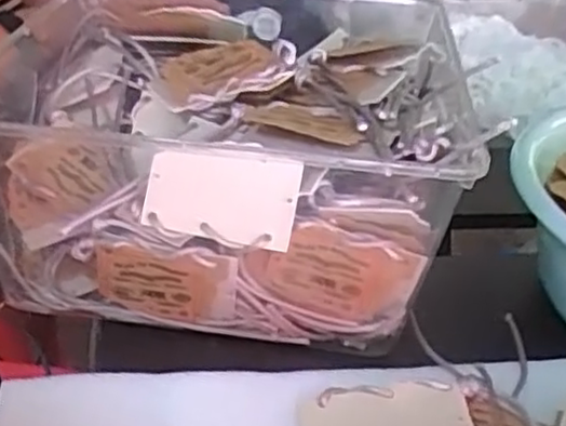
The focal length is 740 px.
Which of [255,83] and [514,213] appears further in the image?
[514,213]

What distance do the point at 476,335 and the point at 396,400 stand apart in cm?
17.5

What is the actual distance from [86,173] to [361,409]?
0.223 meters

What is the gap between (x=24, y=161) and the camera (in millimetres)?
480

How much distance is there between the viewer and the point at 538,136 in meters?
0.540

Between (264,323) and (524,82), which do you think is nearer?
(264,323)

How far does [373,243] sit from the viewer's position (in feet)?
1.410

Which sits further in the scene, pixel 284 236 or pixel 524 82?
pixel 524 82

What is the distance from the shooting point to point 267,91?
1.631ft

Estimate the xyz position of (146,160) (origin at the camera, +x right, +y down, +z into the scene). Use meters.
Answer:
(-0.086, -0.033, 0.462)

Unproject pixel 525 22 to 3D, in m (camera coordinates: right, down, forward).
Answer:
(0.307, -0.243, 1.008)

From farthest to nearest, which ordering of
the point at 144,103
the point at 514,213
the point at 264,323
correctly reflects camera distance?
the point at 514,213, the point at 144,103, the point at 264,323

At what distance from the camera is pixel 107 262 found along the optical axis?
440 mm

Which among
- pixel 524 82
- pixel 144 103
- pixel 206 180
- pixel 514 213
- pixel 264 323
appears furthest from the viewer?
pixel 524 82

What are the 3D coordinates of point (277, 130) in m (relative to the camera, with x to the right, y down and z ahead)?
(-0.004, -0.047, 0.429)

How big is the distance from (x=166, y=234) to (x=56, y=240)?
0.285 ft

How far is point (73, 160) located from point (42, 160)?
0.025m

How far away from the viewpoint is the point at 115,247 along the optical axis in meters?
0.432

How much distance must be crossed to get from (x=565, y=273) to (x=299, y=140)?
172 mm

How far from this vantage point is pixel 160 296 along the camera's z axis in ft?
1.483

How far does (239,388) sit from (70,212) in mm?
149

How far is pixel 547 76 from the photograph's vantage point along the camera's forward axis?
83.5 centimetres

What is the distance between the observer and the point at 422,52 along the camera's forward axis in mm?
576
